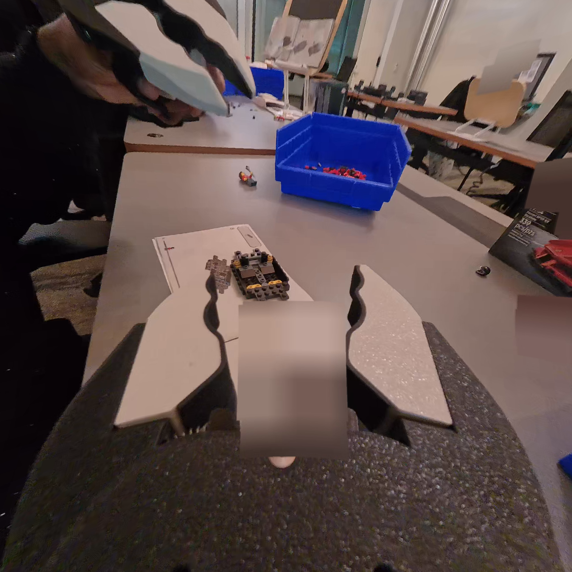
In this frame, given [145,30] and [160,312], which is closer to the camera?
[160,312]

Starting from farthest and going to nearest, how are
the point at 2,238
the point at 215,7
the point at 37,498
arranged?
1. the point at 2,238
2. the point at 215,7
3. the point at 37,498

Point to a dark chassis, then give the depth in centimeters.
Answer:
[259,275], 27.4 centimeters

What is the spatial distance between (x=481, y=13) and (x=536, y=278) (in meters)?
5.84

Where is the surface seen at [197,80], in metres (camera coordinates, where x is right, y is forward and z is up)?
(-0.055, 0.149, 0.128)

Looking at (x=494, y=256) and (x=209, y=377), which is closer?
(x=209, y=377)

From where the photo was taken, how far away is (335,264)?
31.8 centimetres

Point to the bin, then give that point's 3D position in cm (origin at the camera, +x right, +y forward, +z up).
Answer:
[334,185], at (8.3, 41.3, 17.2)

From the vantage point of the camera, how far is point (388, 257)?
35.0 cm

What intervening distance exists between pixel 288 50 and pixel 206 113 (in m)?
0.44

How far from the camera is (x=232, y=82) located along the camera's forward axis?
7.17 inches

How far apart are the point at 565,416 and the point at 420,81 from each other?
6471 millimetres

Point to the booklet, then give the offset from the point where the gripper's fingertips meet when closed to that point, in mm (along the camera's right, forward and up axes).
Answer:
(192, 256), offset (-113, 147, 25)

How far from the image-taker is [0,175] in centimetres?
22.6

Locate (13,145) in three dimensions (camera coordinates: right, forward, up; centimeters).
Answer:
(-24.7, 21.7, 12.7)

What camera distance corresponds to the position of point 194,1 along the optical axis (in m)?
0.17

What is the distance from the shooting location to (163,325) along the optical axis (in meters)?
0.09

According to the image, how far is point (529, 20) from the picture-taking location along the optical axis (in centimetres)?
315.2

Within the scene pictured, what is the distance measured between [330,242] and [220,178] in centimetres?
27.2

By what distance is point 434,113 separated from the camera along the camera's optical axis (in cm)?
212.2
